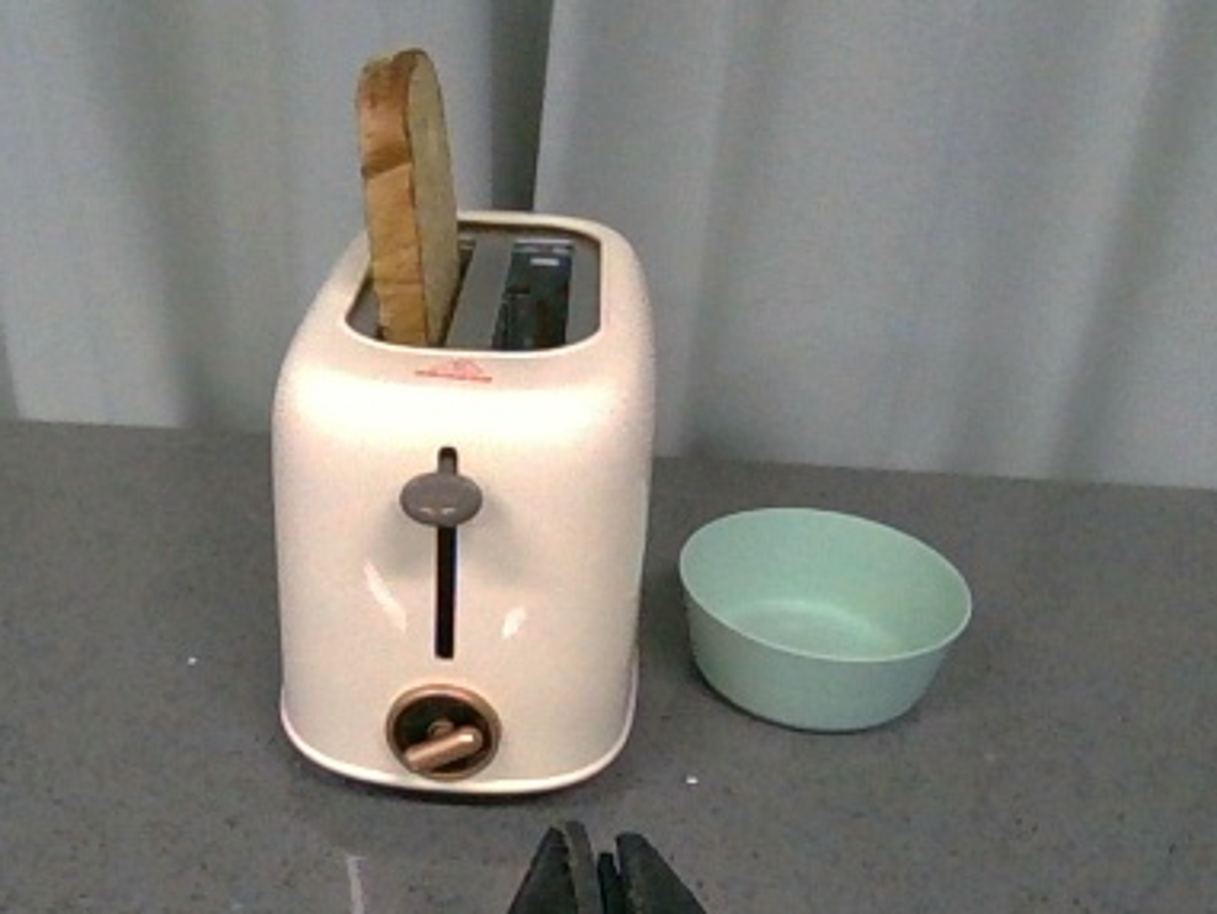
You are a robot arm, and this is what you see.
(1) How about the mint-green bowl, does it exceed 5 cm across?
Solution: Yes
(2) What distance separates the mint-green bowl from the camera?
Solution: About 58.3 cm
